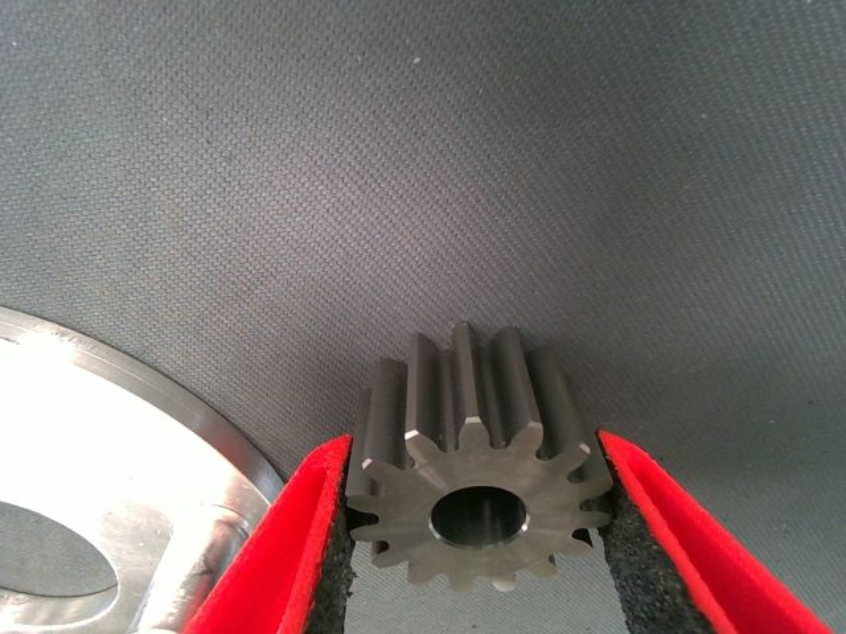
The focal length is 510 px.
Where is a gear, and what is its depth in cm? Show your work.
Position in the image: (480, 474)
Opposite edges: (353, 452), (604, 462)
Apparent size = √((604 − 353)² + (462 − 452)²) = 251 px
True size ≈ 4.0 cm
Depth = focal length × true size / apparent size = 510 × 4.0 / 251 = 8.1 cm
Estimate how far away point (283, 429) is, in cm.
10.0
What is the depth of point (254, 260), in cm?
8.2
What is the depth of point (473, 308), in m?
0.087
